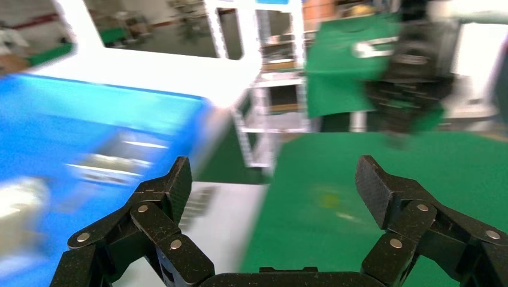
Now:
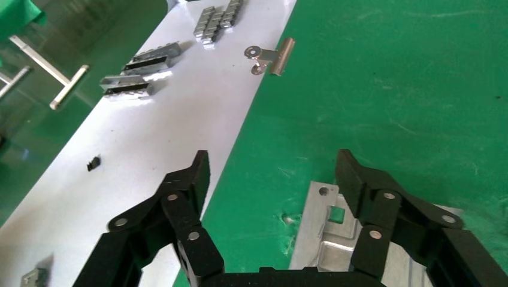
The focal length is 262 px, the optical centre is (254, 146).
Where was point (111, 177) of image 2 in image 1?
out of view
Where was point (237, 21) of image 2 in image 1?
[204, 208]
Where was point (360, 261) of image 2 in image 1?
on the gripper
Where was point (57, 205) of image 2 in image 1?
out of view
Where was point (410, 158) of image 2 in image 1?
out of view
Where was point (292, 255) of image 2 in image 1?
out of view
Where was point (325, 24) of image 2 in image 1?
[271, 263]
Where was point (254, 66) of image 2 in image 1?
out of view
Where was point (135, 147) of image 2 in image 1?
out of view
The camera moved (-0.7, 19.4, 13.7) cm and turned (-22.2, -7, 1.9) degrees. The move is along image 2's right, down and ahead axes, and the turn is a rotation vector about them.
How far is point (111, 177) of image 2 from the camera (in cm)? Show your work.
In image 1: out of view, so can't triangulate
Depth by eye ≈ 48.9 cm
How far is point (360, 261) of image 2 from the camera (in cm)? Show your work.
In image 1: it moves with the camera, so can't triangulate
Depth by eye ≈ 8.0 cm
